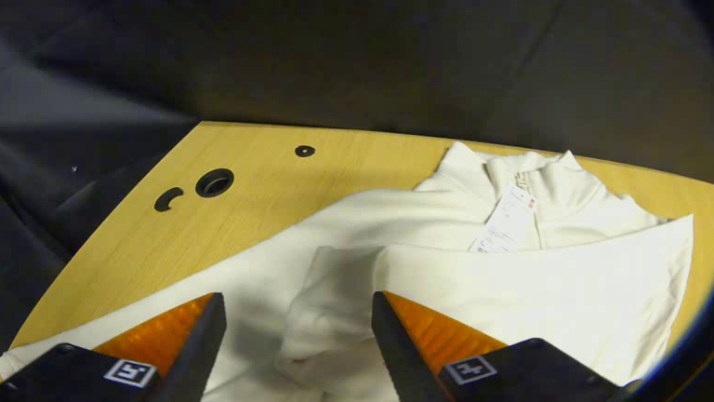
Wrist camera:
range to the table seen at (220, 219)	306 millimetres
farther from viewpoint the spot at pixel (433, 374) vs the spot at pixel (462, 215)	the spot at pixel (462, 215)
the spot at pixel (462, 336) depth estimate	106 millimetres
